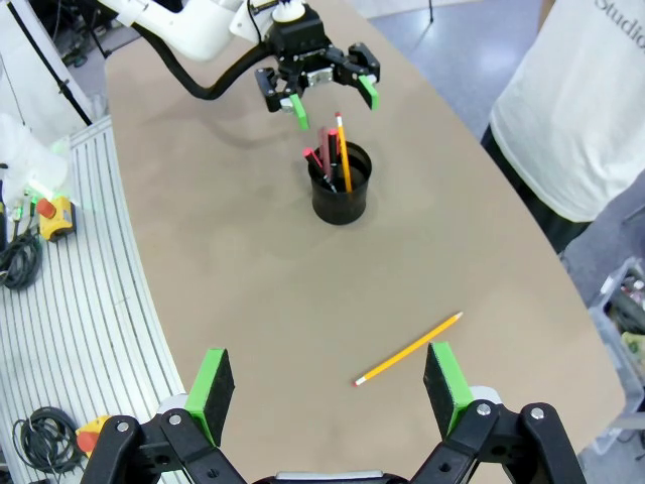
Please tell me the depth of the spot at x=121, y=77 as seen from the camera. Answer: Approx. 68.7 centimeters.
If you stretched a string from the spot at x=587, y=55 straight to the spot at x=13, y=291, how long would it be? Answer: Approx. 128.0 centimeters.
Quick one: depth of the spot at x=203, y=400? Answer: Approx. 10.7 centimeters.
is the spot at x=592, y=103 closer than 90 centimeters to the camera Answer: Yep.
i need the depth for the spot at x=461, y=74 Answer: Approx. 188.8 centimeters.
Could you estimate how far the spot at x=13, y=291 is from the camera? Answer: Approx. 65.8 centimeters.
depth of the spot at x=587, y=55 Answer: Approx. 42.0 centimeters.
